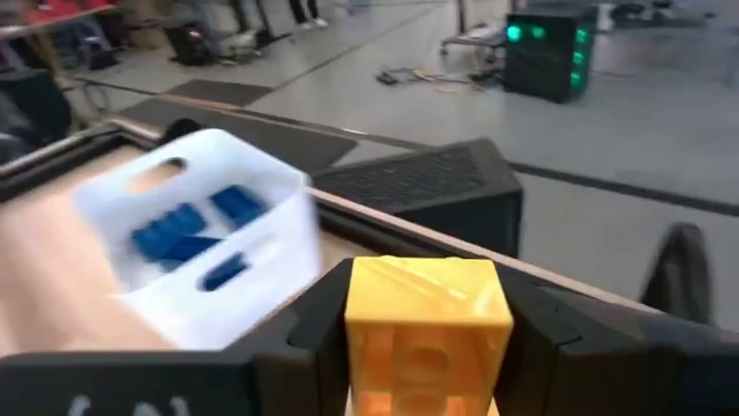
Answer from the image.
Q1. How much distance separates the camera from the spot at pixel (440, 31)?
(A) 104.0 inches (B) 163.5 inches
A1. B

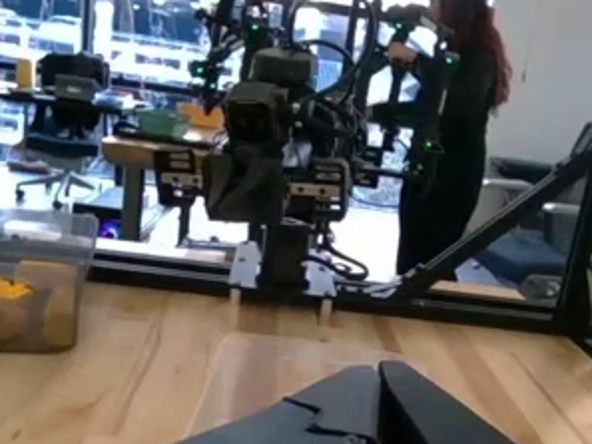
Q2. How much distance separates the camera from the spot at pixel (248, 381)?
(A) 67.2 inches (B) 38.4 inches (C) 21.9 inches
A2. C

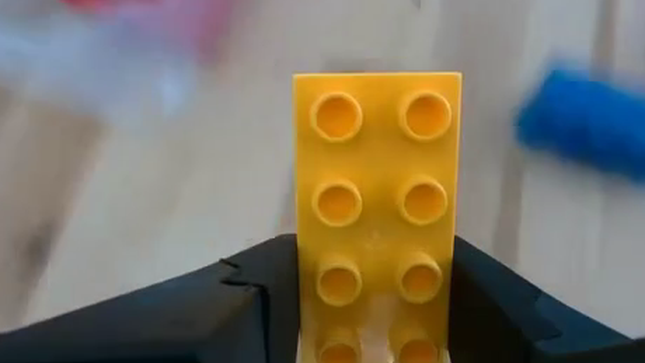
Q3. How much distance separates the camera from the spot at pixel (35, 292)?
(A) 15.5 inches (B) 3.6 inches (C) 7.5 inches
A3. C

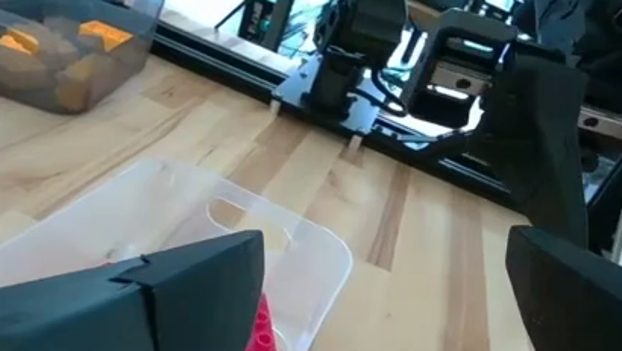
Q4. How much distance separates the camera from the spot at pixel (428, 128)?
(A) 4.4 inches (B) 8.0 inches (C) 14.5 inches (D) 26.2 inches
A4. D

